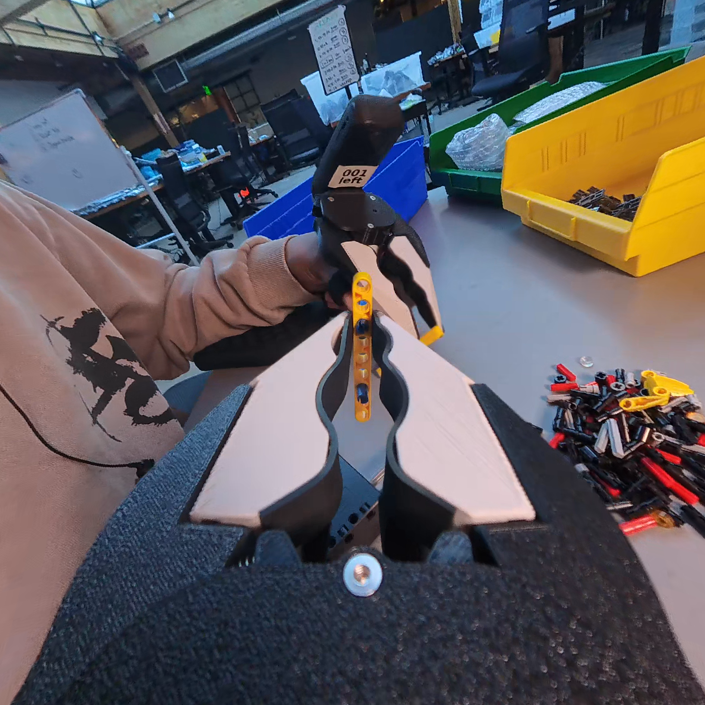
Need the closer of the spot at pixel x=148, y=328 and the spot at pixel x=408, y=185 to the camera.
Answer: the spot at pixel x=148, y=328
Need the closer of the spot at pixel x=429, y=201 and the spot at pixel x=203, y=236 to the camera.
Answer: the spot at pixel x=429, y=201
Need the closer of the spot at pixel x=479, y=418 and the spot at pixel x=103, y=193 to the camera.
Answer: the spot at pixel x=479, y=418
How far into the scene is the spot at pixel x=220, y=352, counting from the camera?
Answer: 0.419 m
